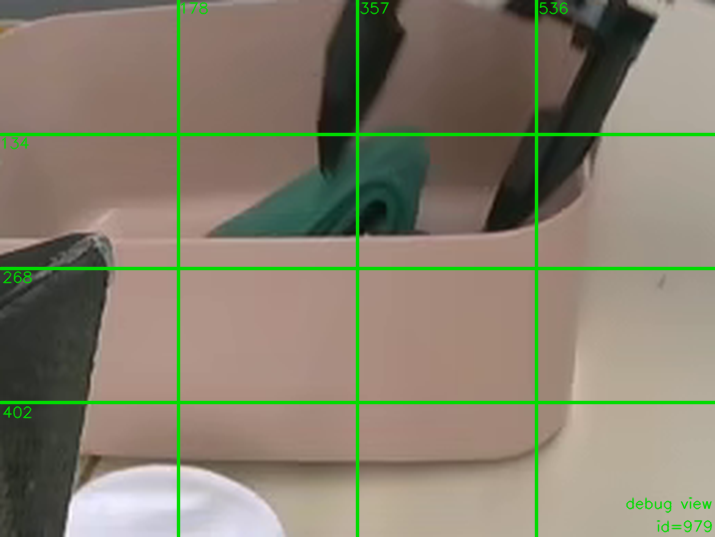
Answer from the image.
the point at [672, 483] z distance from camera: 0.33 m
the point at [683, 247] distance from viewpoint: 0.41 m
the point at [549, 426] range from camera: 0.34 m
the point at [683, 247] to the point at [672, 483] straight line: 0.12 m
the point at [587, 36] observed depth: 0.26 m
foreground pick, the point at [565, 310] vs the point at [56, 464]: the point at [56, 464]
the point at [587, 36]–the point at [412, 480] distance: 0.16 m
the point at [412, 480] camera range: 0.35 m
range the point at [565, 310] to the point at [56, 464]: 0.25 m
